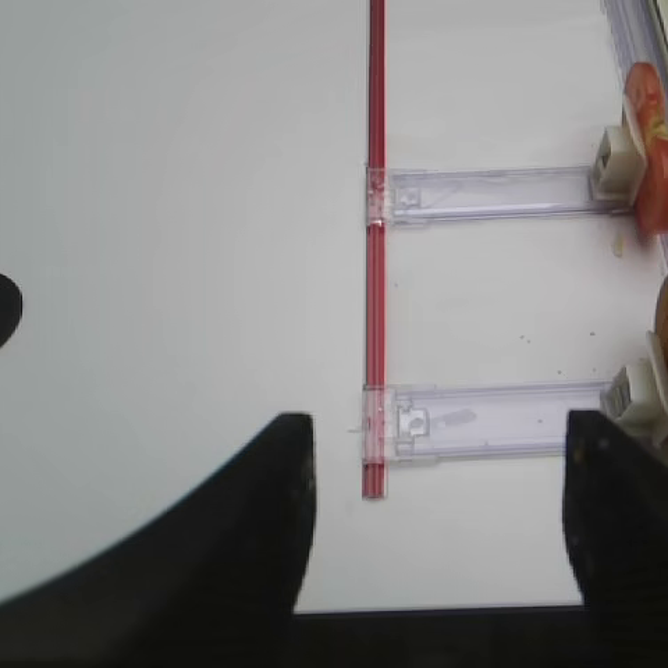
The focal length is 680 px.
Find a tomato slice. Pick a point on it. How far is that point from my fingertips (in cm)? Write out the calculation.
Where the fingertips would meet: at (441, 458), depth ≈ 12.1 cm
Tomato slice: at (658, 195), depth ≈ 34.2 cm
Forward = object depth - fingertip depth = 34.2 - 12.1 = 22.1 cm
Right of the fingertips ≈ 11.0 cm
Down from the fingertips ≈ -8.1 cm
Straight-line distance = √(forward² + right² + down²) = √(22.1² + 11.0² + (-8.1)²) = 26.0 cm
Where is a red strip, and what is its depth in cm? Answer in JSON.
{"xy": [373, 448], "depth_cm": 33.2}
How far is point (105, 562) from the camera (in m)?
0.07
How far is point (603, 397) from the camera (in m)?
0.34
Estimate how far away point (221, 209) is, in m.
0.40
